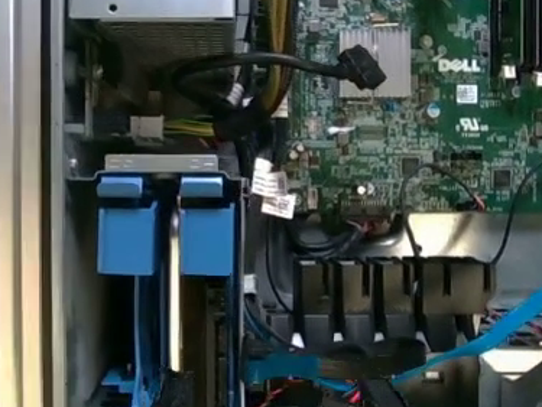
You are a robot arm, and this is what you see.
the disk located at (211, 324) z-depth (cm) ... 23
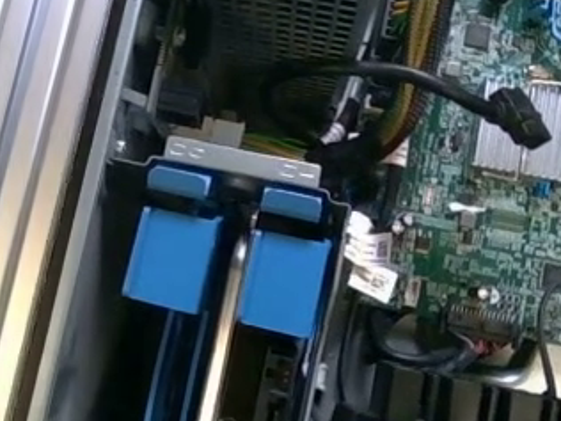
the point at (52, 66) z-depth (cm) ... 37
